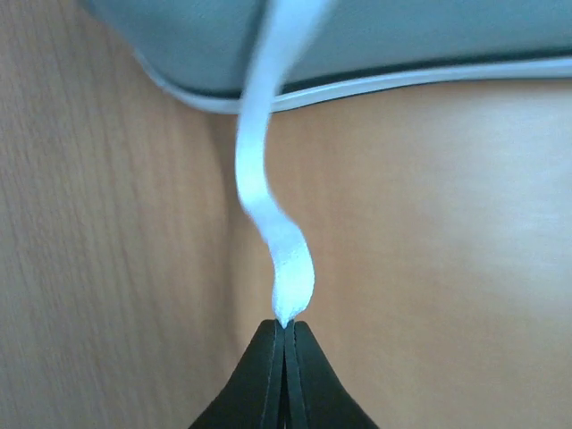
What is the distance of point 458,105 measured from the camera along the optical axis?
11.8 cm

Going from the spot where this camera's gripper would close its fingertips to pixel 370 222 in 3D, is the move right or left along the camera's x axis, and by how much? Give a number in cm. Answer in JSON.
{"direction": "right", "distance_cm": 3.1}

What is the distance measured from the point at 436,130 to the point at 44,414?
0.629ft

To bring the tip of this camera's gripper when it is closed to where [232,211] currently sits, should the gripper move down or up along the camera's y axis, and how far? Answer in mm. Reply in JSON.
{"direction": "up", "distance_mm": 36}

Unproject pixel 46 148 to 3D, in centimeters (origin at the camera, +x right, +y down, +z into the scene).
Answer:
(-9.0, -2.6, 13.2)

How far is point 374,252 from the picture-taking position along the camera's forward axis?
0.414 ft

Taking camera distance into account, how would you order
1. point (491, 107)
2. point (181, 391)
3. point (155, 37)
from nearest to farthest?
point (155, 37) → point (491, 107) → point (181, 391)

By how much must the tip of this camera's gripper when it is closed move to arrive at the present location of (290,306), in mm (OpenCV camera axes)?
(1, -9, 2)

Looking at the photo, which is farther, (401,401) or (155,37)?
(401,401)

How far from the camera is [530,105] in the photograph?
11.6cm

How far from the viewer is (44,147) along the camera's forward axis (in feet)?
0.433

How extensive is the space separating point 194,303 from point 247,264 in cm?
2.6

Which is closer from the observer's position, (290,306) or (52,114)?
(290,306)

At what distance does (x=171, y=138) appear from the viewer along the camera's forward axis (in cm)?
12.8

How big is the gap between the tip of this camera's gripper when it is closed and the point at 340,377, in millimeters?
51

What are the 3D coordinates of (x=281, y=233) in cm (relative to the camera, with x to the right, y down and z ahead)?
(0.0, 0.6, 12.2)

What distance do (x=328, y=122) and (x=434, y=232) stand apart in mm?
54

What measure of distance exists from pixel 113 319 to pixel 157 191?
0.179 ft

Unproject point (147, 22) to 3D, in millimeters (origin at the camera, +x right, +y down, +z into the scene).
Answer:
(-31, -44, 79)

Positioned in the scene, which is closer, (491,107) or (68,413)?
(491,107)

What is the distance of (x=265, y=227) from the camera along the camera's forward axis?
12.3 cm

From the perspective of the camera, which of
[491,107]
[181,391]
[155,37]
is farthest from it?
[181,391]

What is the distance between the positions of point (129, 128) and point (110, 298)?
2.62 inches

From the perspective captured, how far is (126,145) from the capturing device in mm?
129

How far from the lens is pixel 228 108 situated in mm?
121

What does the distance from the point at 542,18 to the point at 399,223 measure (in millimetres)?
69

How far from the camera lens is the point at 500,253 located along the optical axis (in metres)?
0.122
